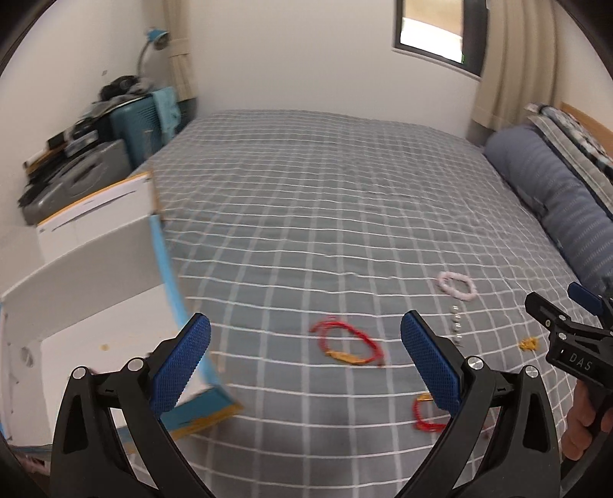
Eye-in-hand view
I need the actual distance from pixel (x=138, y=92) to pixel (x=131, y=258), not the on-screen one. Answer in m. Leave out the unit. 0.905
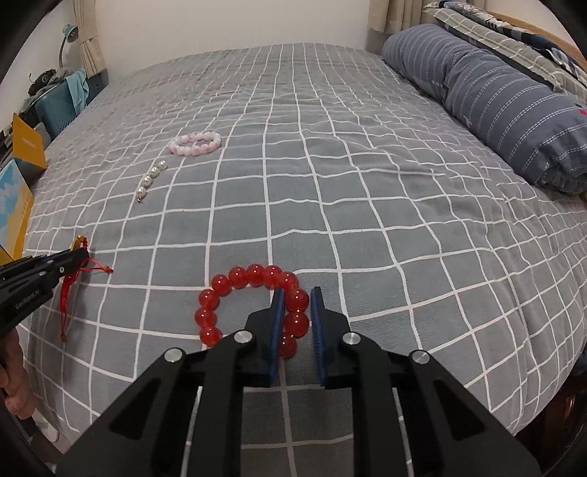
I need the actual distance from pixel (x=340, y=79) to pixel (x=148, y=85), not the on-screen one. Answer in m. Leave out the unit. 0.770
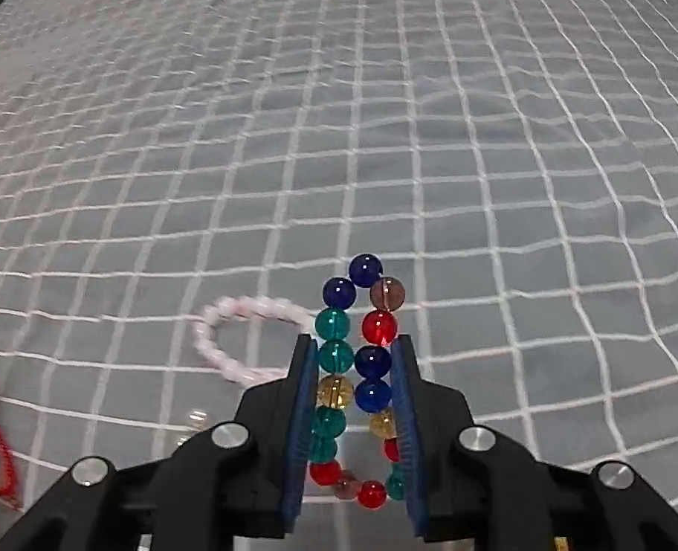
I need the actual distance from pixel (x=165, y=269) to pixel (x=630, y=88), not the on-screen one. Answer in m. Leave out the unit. 0.468
